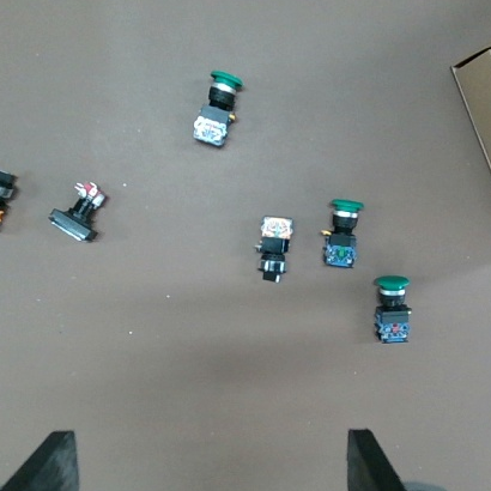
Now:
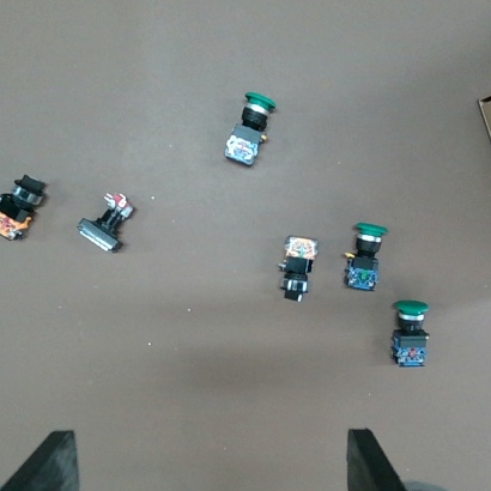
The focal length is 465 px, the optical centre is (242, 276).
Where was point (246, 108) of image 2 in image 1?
[212, 87]
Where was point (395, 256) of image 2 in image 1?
[373, 231]
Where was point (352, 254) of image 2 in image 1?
[329, 231]
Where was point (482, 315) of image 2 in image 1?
[465, 287]
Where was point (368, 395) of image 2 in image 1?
[353, 374]
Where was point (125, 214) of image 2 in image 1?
[97, 203]
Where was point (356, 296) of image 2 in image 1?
[335, 274]
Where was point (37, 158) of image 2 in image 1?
[5, 151]
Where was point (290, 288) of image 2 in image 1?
[267, 268]
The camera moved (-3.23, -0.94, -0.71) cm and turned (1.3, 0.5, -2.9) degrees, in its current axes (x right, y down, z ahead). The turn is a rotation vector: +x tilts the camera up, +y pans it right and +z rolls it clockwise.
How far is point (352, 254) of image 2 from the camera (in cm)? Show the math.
Same point in image 1: (329, 231)
Lens distortion: small
Without the rotation = (329, 231) rotated by (-1.3, -0.5, 2.9) degrees = (327, 246)
Shift in x = 327 - 352 = -25 px
Pixels from centre = 327 - 242 = 85 px
Depth = (focal length × move right - pixels from centre × move ahead) / shift = (465 × (-3.23) - 85 × (-0.71)) / (-25) = (-1501.95 - (-60.35)) / (-25) = -1441.6 / (-25) = 57.7 cm
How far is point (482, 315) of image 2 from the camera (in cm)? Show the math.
Same point in image 1: (465, 287)
Lens distortion: small
Without the rotation = (465, 287) rotated by (-1.3, -0.5, 2.9) degrees = (459, 309)
Shift in x = 459 - 482 = -23 px
Pixels from centre = 459 - 242 = 217 px
Depth = (focal length × move right - pixels from centre × move ahead) / shift = (465 × (-3.23) - 217 × (-0.71)) / (-23) = (-1501.95 - (-154.07)) / (-23) = -1347.88 / (-23) = 58.6 cm
